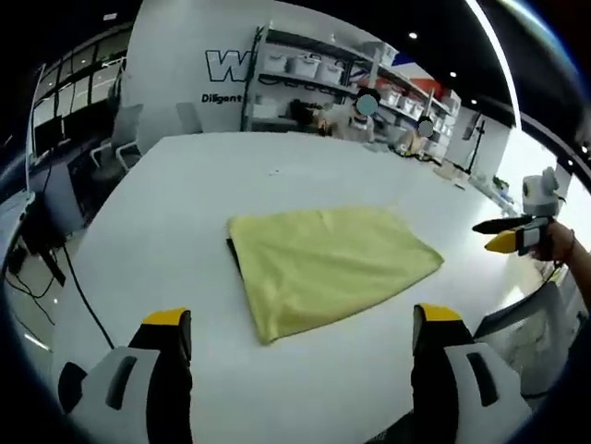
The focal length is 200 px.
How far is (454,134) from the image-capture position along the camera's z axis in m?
3.286

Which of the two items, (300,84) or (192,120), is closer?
(192,120)

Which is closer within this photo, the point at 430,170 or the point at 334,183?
the point at 334,183

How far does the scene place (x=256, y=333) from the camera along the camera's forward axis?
182 millimetres

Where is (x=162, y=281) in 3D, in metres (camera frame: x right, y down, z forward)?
(-0.182, 0.078, 0.202)

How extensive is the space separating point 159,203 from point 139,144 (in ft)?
7.640

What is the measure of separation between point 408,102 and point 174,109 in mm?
3495

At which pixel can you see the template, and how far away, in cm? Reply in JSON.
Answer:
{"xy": [233, 254], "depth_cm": 26.9}

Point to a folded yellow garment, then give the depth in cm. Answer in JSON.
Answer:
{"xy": [328, 261], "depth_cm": 28.8}

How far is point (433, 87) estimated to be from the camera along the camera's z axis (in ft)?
9.380

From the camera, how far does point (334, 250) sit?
310 millimetres

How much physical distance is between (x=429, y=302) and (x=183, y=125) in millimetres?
1949

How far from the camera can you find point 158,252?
0.781 feet

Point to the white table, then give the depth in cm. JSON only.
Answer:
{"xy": [167, 232], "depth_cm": 27.5}

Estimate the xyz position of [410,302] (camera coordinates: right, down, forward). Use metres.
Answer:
(0.164, 0.119, 0.240)

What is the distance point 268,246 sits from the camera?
0.957 ft

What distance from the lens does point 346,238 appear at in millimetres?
339

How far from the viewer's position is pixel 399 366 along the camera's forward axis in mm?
158

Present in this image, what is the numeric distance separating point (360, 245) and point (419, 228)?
21.5 cm

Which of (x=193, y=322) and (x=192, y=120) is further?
(x=192, y=120)
